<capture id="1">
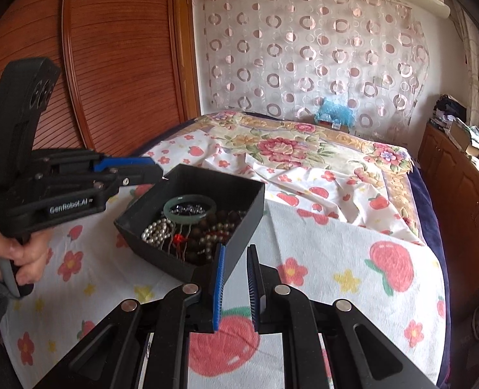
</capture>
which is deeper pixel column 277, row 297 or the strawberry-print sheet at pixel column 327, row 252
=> the strawberry-print sheet at pixel column 327, row 252
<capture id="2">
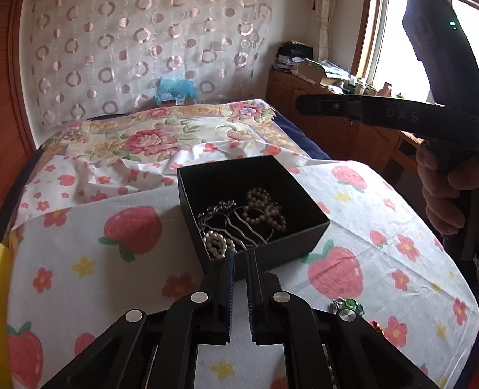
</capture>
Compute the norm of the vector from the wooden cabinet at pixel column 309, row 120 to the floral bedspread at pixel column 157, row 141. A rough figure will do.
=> 1296 mm
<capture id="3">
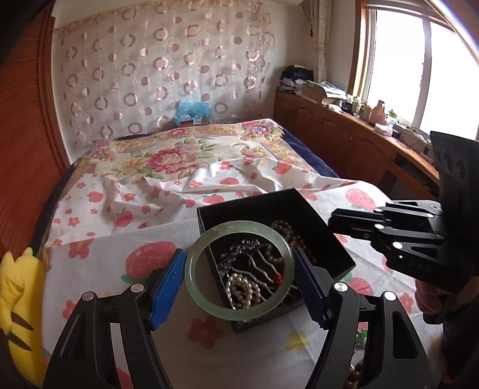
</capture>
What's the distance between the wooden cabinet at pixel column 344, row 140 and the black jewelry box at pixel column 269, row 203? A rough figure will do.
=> 1417 mm
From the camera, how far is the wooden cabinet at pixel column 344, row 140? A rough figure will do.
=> 1264 mm
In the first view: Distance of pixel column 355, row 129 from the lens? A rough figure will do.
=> 1614 mm
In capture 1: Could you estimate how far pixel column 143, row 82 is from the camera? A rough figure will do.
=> 887 mm
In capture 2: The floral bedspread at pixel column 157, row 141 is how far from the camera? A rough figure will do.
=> 938 mm
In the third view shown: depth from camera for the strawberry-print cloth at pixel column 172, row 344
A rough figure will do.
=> 132 mm
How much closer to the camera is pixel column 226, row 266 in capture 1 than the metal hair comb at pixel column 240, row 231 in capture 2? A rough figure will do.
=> 55 mm
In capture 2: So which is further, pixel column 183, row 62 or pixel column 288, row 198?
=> pixel column 183, row 62
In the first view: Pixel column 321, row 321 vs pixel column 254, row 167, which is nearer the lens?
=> pixel column 321, row 321
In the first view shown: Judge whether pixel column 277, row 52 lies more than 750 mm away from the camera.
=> yes
